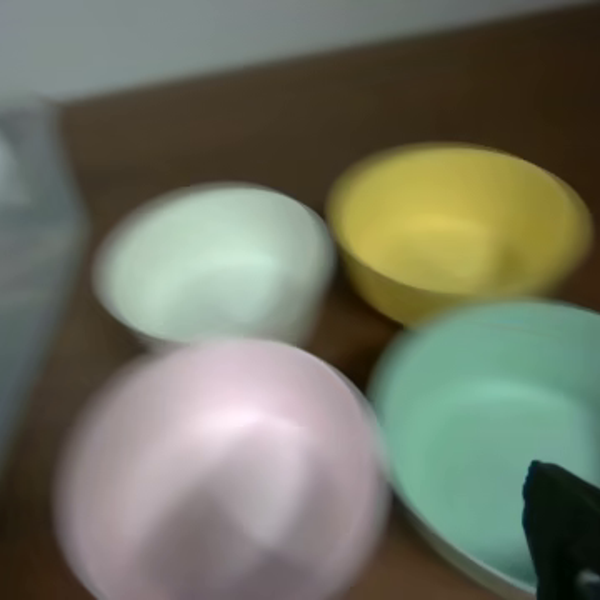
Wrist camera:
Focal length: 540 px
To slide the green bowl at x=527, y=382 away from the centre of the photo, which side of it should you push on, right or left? left
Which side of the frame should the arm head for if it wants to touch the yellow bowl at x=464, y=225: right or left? right
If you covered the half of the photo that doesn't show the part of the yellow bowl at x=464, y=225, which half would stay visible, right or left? right
